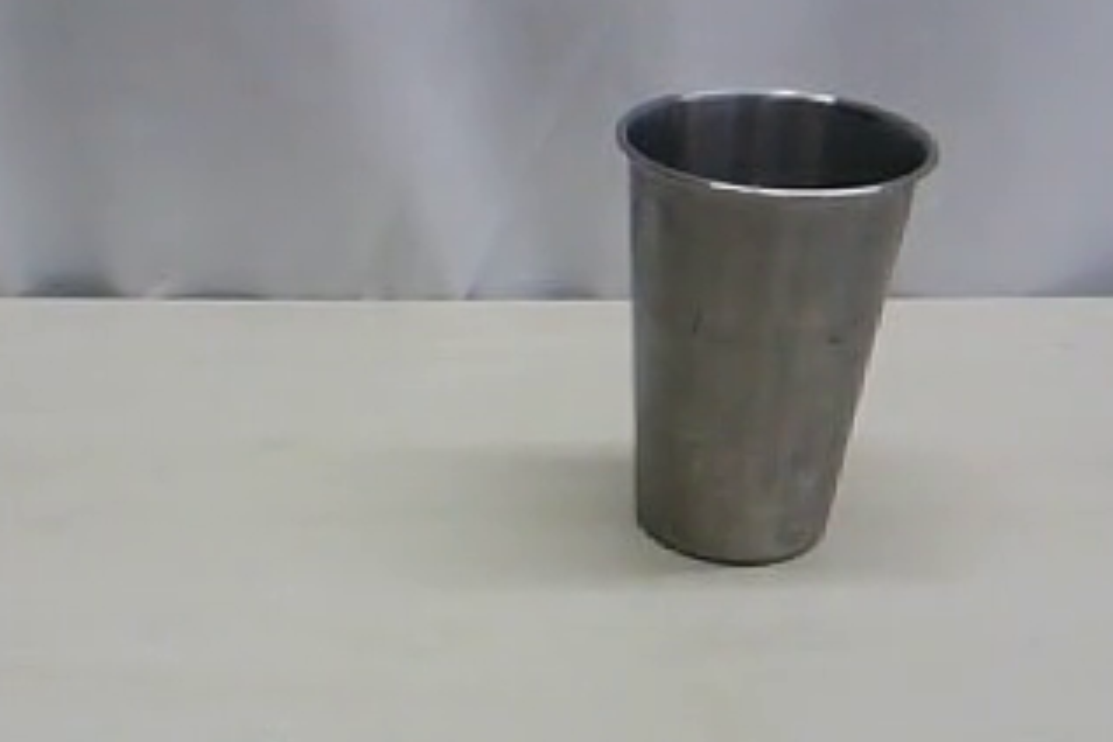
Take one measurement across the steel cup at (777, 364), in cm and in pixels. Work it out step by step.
Actual size ≈ 13.6 cm
Opposite edges: (777, 92), (777, 561)
Apparent size = 561 - 92 = 469 px
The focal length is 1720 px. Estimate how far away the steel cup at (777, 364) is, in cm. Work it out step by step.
Distance from the camera = focal length · actual size / apparent size = 1720 · 13.6 / 469 = 49.9 cm
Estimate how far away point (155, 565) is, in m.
0.50
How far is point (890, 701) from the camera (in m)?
0.45
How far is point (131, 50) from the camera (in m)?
0.59
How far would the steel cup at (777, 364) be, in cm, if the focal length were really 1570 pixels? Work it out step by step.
Distance from the camera = focal length · actual size / apparent size = 1570 · 13.6 / 469 = 45.5 cm
